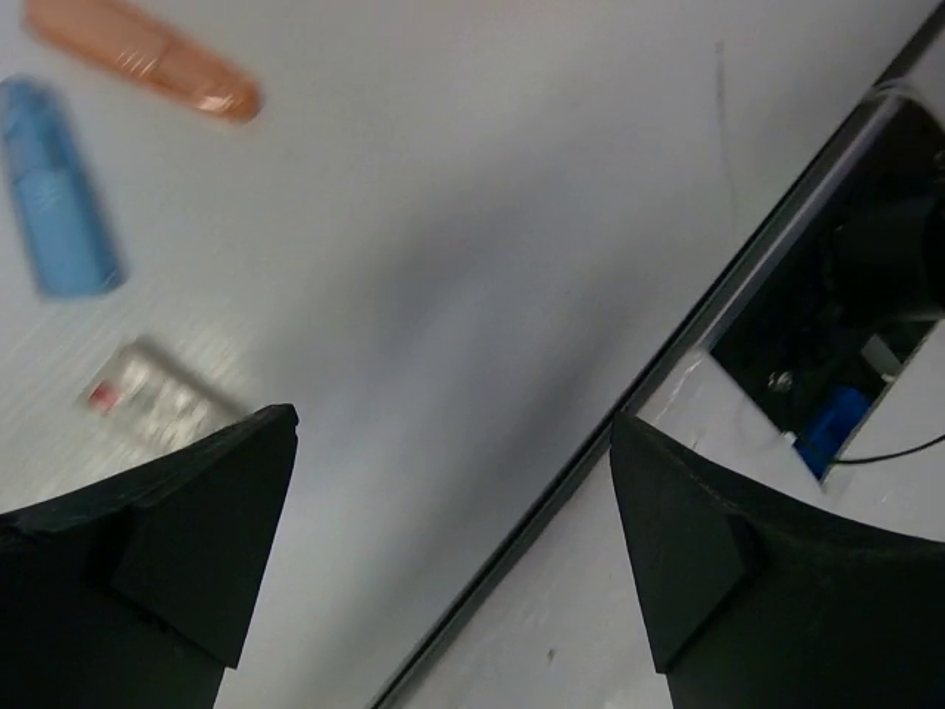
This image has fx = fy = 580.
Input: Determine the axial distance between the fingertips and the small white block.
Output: Looks like 4.9cm.
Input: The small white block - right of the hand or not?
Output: No.
